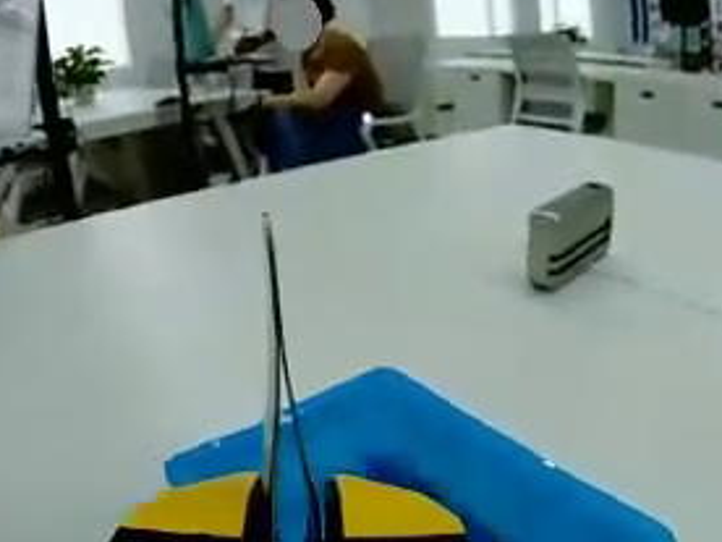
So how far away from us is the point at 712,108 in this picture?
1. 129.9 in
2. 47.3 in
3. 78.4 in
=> 3
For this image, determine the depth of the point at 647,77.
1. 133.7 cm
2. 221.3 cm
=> 2
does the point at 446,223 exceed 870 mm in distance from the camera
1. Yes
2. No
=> 2
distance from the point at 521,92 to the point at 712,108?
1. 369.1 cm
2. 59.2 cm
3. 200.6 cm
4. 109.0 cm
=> 4
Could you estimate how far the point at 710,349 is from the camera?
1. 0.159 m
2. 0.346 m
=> 2
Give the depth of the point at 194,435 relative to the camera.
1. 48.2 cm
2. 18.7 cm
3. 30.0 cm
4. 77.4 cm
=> 3
